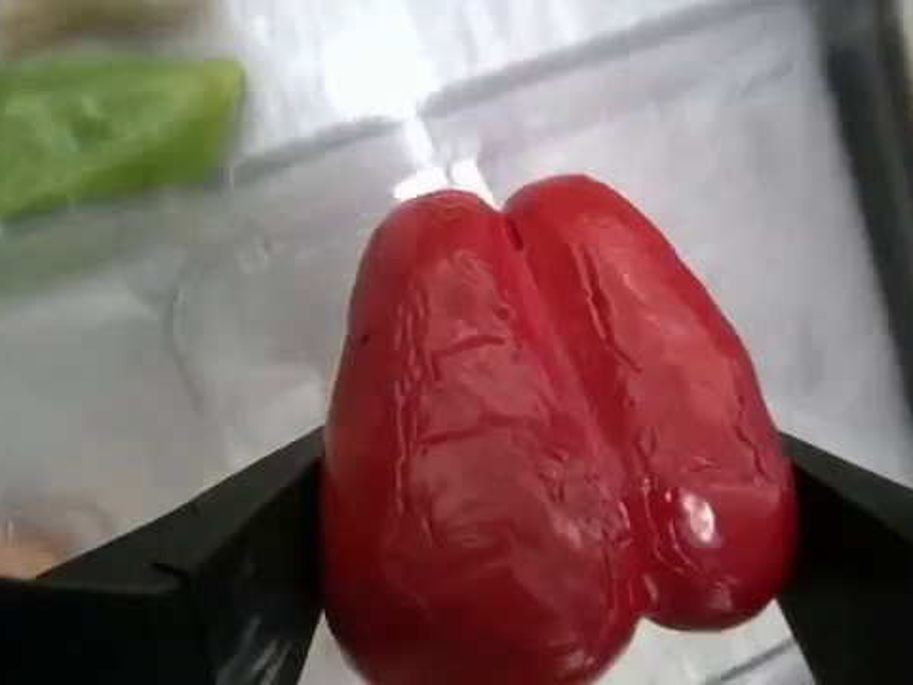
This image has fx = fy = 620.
Prompt: fingertips—the small red pepper near (556, 429) distance?
(1) 6.3 centimeters
(2) 20.9 centimeters
(3) 3.5 centimeters
(4) 11.5 centimeters
Response: (3) 3.5 centimeters

